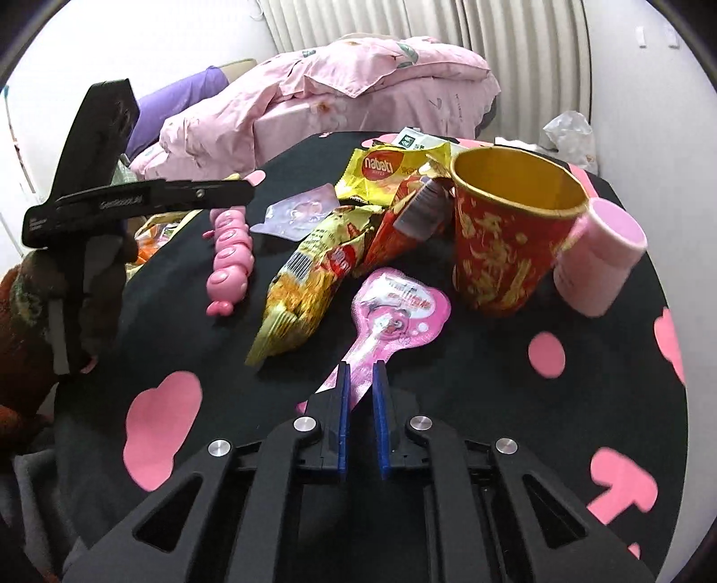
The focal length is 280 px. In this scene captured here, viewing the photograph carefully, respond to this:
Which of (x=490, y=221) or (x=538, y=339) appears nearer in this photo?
(x=490, y=221)

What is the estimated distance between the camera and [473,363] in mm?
139

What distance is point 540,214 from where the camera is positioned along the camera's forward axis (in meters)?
0.09

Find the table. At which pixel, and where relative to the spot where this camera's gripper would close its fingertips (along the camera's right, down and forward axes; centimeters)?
(448,381), offset (4.6, 0.5, 0.6)

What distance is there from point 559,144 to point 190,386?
1.85m

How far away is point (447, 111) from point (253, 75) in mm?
523

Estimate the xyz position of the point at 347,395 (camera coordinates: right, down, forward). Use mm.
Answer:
(-4, 34, 98)

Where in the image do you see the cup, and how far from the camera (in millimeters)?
(502, 242), 108 millimeters

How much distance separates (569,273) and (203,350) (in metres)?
0.25

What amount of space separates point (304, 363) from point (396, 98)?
48.3 cm

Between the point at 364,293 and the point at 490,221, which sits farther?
the point at 364,293

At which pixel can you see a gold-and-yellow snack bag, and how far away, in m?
[305,287], 0.153 m

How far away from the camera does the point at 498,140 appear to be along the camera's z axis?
162.5 cm

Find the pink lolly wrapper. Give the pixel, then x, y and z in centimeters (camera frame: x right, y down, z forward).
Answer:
[395,314], at (1.9, 0.7, 14.8)

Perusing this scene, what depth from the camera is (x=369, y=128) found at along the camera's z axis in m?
0.45

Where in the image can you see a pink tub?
[601,260]

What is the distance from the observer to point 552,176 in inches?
4.53

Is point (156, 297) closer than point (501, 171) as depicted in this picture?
No

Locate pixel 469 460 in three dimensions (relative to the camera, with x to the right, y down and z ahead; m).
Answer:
(0.032, 0.046, 0.066)

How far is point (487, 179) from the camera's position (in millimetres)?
130

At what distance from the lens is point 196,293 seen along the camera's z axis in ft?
0.67

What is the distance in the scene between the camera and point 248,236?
217 millimetres
